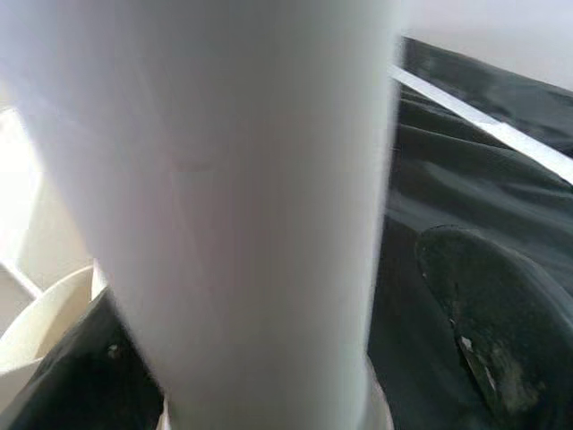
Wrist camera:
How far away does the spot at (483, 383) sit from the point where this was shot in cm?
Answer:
7.1
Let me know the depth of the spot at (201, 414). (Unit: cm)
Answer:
6.6
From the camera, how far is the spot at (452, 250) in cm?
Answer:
8.2
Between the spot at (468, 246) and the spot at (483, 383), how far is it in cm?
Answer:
2.7
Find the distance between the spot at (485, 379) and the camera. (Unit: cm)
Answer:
7.0
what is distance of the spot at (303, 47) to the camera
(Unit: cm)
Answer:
5.1
